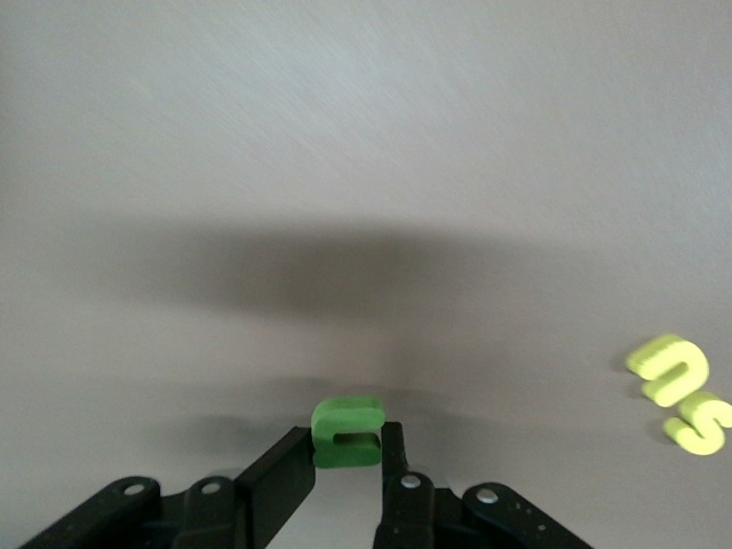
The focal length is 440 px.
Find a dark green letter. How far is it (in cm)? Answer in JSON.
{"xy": [348, 430], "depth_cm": 15.0}
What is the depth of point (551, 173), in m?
0.16
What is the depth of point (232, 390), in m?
0.17
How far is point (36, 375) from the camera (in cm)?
16.2
